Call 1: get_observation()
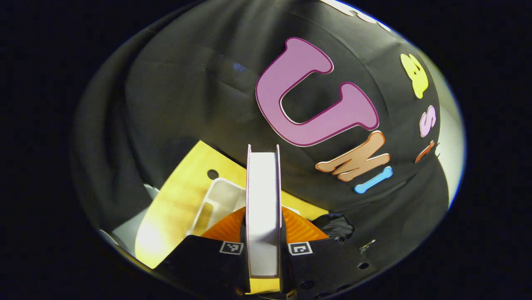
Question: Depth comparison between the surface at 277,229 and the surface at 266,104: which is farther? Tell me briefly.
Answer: The surface at 266,104 is the more distant one.

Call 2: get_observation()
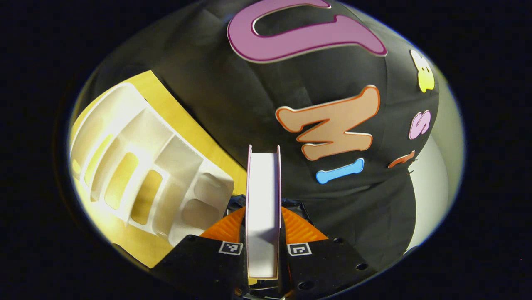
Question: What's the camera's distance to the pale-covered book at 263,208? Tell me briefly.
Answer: I'd say 11.3 centimeters.

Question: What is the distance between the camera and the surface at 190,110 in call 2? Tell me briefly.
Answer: Maybe 43.5 centimeters.

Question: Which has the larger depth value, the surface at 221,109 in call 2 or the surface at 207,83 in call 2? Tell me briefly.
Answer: That's the surface at 221,109 in call 2.

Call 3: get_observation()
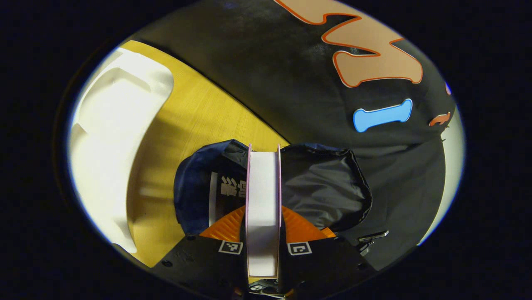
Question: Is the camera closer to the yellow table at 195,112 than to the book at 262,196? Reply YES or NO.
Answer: NO.

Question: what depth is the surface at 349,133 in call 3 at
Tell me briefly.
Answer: Maybe 49.2 centimeters.

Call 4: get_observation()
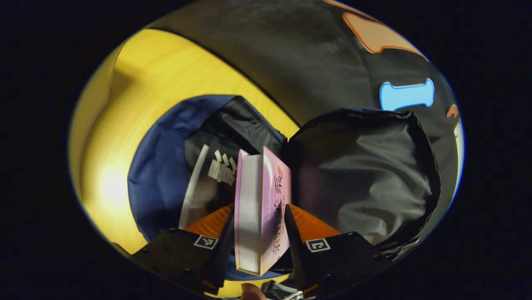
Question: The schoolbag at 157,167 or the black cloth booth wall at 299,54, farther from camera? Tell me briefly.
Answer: The black cloth booth wall, it's more distant.

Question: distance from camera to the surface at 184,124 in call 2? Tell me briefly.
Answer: Its depth is about 42.5 centimeters.

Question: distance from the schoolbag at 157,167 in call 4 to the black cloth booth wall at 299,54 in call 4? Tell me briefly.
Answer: Close to 35.9 centimeters.

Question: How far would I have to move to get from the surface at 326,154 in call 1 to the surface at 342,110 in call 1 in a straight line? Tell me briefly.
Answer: About 25.1 centimeters.

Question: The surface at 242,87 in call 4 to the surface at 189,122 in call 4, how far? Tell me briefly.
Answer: It comes to 24.2 centimeters.

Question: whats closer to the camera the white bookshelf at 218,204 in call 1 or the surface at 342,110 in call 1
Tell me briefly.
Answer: The nearer one is the surface at 342,110 in call 1.

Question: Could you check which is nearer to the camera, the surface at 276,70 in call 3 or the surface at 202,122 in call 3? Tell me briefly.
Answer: Closer: the surface at 276,70 in call 3

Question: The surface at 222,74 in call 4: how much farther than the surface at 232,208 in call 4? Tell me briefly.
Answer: 15.5 centimeters behind.

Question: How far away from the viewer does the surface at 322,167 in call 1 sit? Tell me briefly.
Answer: Somewhere near 48.6 centimeters.

